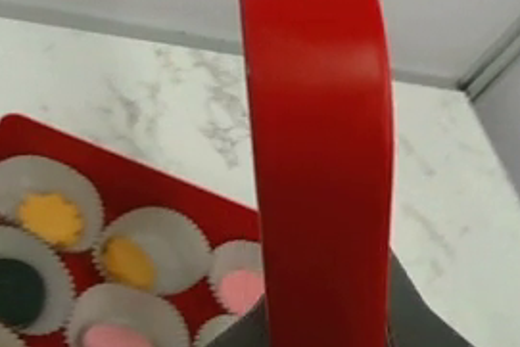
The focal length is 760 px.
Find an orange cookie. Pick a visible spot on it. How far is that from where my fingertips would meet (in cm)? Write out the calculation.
Where the fingertips would meet: pixel (340, 267), depth ≈ 14.9 cm
Orange cookie: pixel (50, 217), depth ≈ 49.6 cm
Forward = object depth − fingertip depth = 49.6 − 14.9 = 34.7 cm
Right of the fingertips ≈ -19.5 cm
Down from the fingertips ≈ 1.1 cm
Total distance = √(forward² + right² + down²) = √(34.7² + (-19.5)² + 1.1²) = 39.8 cm
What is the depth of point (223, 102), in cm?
68.5
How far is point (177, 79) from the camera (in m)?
0.670
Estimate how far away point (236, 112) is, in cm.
68.6
